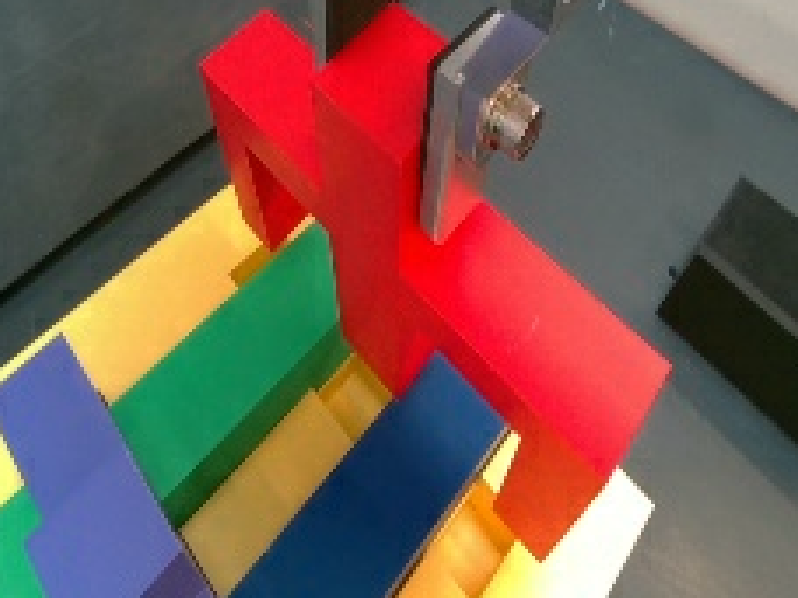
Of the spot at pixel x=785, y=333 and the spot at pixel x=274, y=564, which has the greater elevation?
The spot at pixel x=274, y=564.
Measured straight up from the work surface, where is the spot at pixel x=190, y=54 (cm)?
Roughly 3.8 cm.
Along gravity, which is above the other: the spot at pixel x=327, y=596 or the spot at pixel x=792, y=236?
The spot at pixel x=327, y=596.
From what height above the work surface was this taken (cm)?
Roughly 28.0 cm.
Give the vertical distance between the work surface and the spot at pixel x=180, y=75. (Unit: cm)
Roughly 3.3 cm.
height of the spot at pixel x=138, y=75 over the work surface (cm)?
Roughly 4.2 cm.
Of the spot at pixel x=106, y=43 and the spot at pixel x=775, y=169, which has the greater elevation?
The spot at pixel x=106, y=43.
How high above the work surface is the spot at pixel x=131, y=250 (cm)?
Roughly 0.0 cm.
